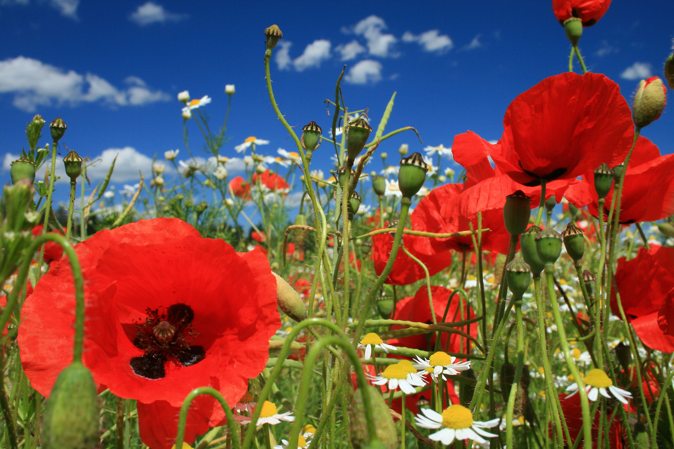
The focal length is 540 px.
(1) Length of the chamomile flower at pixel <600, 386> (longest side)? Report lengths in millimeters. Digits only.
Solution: 24
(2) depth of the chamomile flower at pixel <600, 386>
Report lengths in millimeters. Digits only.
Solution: 195
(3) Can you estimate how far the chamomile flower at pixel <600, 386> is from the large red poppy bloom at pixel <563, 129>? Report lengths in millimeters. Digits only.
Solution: 96
